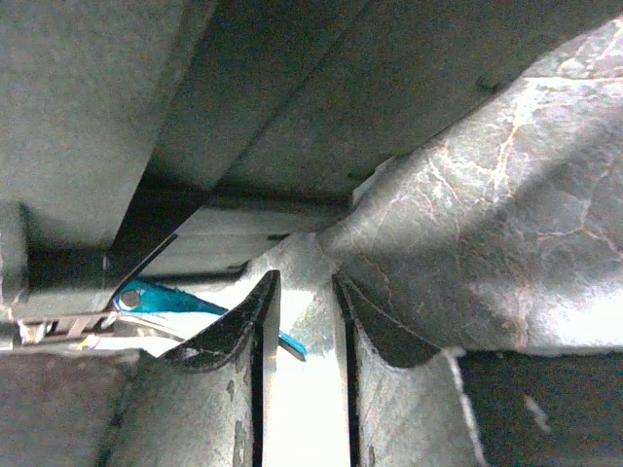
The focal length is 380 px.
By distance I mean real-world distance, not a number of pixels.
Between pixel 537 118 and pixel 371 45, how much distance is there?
0.05m

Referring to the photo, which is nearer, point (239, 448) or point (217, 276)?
point (239, 448)

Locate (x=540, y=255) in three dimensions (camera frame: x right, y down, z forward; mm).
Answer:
(56, 5, 92)

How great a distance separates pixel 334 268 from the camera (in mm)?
159

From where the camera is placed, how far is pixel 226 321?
0.315 feet

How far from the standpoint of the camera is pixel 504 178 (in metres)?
0.10

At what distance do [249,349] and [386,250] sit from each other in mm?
69

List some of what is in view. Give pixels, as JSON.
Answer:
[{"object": "blue side latch", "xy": [161, 300]}]

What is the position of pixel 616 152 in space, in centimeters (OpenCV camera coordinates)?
(6.6, -1.8, 8.1)

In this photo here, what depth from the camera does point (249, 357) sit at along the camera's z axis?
0.261 ft

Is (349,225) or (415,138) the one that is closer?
(415,138)

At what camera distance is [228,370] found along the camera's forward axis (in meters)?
0.06

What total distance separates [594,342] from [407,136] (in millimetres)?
70

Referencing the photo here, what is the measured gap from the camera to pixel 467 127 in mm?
111

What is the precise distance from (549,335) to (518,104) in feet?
0.19

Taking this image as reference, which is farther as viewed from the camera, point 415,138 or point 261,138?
point 415,138

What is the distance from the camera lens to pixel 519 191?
0.10 meters

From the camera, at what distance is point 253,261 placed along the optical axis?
0.717ft
